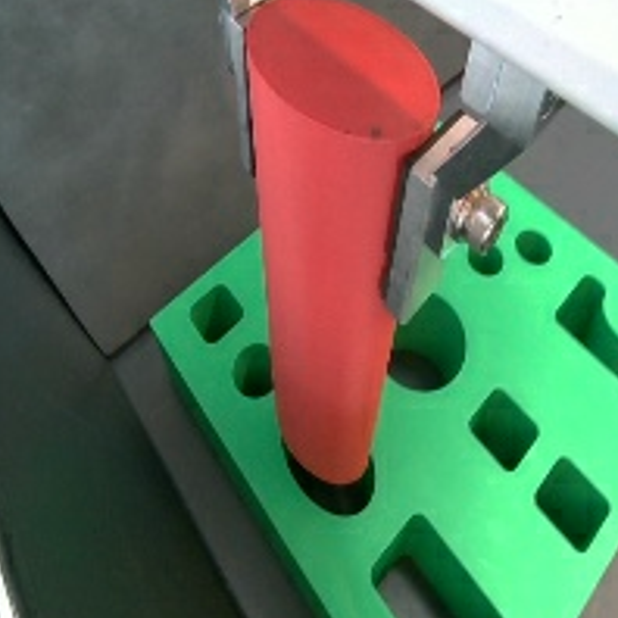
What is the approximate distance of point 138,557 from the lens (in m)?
0.191

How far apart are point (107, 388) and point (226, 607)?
0.120 m

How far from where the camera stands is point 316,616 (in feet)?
0.818

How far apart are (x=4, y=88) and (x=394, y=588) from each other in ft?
1.044

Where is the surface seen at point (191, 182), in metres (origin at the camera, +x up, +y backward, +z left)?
(0.068, -0.351, 0.084)

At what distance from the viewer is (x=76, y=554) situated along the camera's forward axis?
0.499 ft

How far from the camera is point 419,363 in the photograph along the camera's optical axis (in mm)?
325

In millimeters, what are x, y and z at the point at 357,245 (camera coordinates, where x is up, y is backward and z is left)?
(14, -139, -14)

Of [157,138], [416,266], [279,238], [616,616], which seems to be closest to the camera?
[416,266]

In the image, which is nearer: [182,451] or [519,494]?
[519,494]

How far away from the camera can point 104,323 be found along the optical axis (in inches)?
12.91

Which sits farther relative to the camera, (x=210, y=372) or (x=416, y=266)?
(x=210, y=372)

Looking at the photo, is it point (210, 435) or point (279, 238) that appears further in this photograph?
point (210, 435)

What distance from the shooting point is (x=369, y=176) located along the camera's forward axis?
0.397ft

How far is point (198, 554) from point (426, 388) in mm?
159

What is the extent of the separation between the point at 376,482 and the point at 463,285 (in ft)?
0.355

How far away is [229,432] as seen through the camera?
9.97 inches

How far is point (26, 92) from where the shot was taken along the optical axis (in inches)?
11.82

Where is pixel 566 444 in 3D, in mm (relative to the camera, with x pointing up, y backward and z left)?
(-51, -244, -129)

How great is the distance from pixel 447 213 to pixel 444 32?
0.395m

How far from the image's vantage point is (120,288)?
1.089 ft

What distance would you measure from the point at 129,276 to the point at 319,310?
217 millimetres

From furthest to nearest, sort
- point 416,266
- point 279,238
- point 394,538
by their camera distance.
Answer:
point 394,538 → point 279,238 → point 416,266
